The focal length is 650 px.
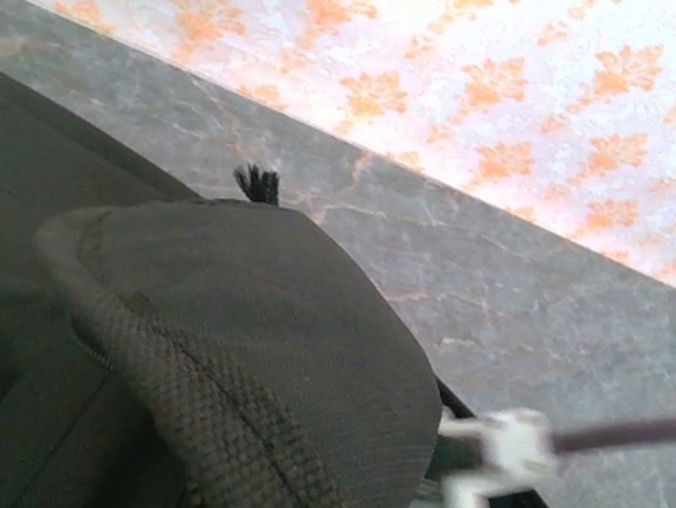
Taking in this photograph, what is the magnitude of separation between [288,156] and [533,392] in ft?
0.912

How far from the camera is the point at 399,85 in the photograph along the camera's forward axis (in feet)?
1.694

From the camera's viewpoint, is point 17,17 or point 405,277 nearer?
point 17,17

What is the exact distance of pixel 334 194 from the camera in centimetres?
51.0

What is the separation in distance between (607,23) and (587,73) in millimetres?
45

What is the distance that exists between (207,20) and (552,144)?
0.996ft

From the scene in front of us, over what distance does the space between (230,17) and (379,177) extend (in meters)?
0.171

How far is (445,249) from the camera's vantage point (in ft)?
1.818

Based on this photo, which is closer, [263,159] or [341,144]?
[263,159]

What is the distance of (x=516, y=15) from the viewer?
46.2 centimetres

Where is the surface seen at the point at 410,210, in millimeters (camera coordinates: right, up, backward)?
(60, 35, -551)

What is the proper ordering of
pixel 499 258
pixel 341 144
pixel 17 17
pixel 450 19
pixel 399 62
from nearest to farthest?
pixel 17 17 → pixel 450 19 → pixel 399 62 → pixel 341 144 → pixel 499 258

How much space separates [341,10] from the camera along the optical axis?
0.459 meters

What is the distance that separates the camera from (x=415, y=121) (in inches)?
21.66

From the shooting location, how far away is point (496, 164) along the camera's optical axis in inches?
23.40

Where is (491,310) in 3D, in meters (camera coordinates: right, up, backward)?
(0.130, -0.048, -0.553)

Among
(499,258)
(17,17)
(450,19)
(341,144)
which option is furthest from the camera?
(499,258)

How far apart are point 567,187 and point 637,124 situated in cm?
9.0

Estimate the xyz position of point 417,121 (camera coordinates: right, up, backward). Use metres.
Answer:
(0.065, 0.108, -0.550)

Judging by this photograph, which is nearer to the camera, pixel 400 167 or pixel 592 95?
pixel 592 95

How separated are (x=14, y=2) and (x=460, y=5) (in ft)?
0.965

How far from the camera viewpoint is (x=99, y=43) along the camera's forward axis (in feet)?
1.470

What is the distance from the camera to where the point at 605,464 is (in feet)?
1.808
